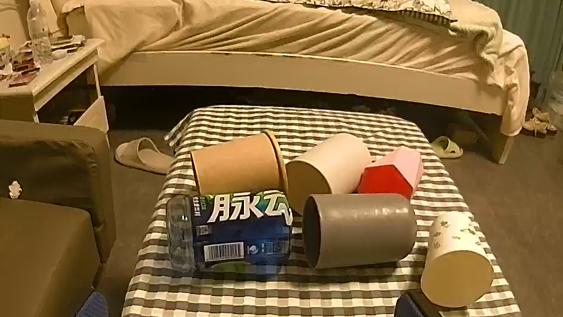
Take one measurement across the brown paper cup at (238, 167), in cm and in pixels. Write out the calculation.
Physical size: about 8.9 cm
Edges: (195, 176), (282, 160)
Size in the image = sqrt((282 - 195)^2 + (176 - 160)^2) = 88 px
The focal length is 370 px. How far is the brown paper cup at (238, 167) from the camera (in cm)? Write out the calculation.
Depth = focal length * physical size / size in the image = 370 * 8.9 / 88 = 37.4 cm
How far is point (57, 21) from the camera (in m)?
1.232
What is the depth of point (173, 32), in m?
1.261
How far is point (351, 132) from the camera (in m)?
0.570
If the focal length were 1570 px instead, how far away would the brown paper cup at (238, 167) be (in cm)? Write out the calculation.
Depth = focal length * physical size / size in the image = 1570 * 8.9 / 88 = 158.8 cm
